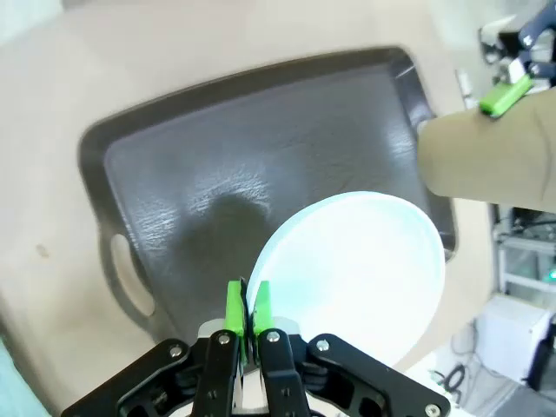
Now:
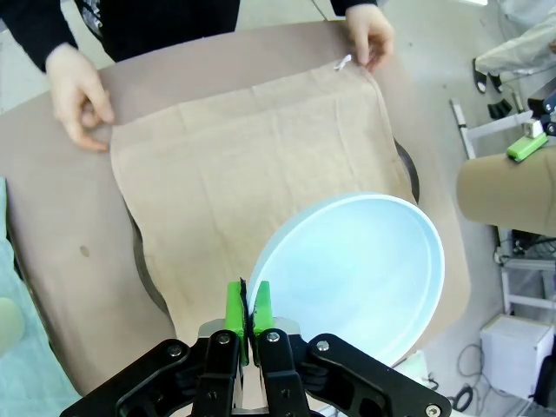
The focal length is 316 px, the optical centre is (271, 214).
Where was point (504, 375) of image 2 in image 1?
[497, 355]
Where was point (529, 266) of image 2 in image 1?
[528, 246]
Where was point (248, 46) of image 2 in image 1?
out of view
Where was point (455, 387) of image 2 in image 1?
[448, 366]
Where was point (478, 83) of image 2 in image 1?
[486, 54]
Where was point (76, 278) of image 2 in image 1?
[35, 283]
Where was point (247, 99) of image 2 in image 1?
[248, 49]
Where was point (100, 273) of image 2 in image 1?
[61, 276]
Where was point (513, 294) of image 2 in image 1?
[509, 273]
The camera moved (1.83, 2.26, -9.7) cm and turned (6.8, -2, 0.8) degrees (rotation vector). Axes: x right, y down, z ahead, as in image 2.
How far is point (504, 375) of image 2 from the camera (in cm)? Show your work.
In image 1: (497, 355)
Lens distortion: too large to triangulate
Estimated depth: about 149.2 cm
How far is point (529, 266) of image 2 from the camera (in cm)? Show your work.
In image 1: (528, 246)
Lens distortion: too large to triangulate
Estimated depth: about 142.2 cm
